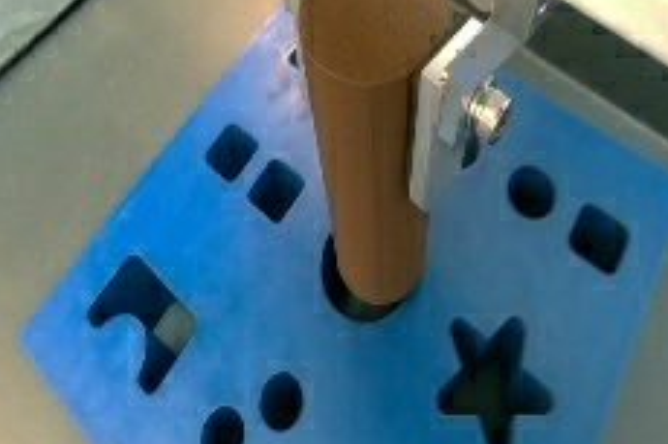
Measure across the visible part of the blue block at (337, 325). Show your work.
Real size ≈ 24.1 cm
Edges: (98, 237), (602, 423)
Size in pixels = √((602 - 98)² + (423 - 237)²) = 537 px
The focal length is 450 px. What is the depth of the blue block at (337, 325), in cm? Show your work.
Depth = focal length × real size / size in pixels = 450 × 24.1 / 537 = 20.2 cm
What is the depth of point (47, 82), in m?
0.347
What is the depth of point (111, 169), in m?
0.310
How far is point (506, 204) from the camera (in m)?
0.216
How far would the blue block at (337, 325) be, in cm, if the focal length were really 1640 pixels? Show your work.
Depth = focal length × real size / size in pixels = 1640 × 24.1 / 537 = 73.6 cm
